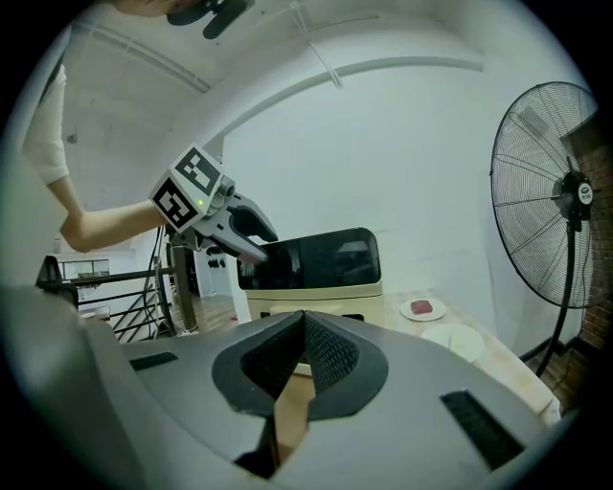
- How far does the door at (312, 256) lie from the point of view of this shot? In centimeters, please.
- 20.9 cm.
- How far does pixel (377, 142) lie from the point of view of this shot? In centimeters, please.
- 58.0 cm.
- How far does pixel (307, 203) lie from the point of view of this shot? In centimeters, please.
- 72.4 cm.
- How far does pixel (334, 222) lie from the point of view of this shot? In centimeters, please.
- 67.4 cm.
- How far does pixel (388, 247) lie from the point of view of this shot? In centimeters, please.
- 58.3 cm.
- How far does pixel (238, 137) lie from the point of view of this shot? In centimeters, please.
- 94.8 cm.
